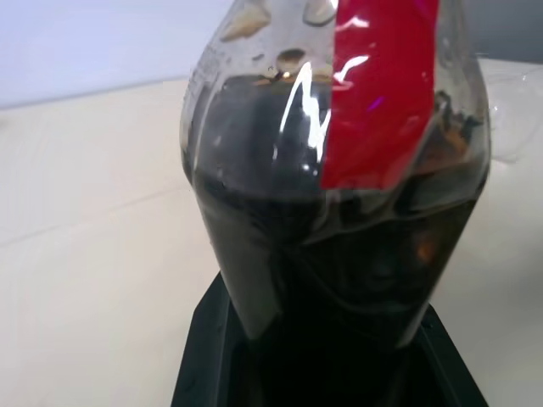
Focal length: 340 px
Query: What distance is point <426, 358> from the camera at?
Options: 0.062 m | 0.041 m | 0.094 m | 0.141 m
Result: 0.062 m
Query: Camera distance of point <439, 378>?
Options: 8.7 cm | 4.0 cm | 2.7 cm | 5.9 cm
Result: 5.9 cm
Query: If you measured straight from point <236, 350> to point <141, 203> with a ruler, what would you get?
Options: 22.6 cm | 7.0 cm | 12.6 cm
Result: 22.6 cm
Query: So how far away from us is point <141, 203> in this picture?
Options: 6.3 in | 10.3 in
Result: 10.3 in
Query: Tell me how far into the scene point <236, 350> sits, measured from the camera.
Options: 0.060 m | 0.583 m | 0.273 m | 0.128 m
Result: 0.060 m
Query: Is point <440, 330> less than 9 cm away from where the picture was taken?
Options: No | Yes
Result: Yes
